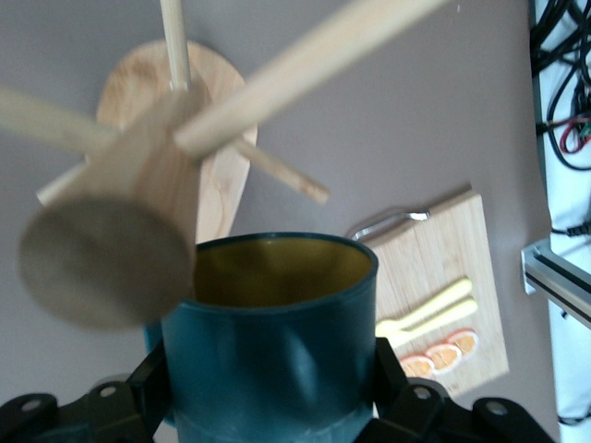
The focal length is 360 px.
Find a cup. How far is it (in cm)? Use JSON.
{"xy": [277, 351], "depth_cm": 9.9}
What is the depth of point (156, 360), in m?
0.13
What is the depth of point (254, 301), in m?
0.16
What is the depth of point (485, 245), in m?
0.43
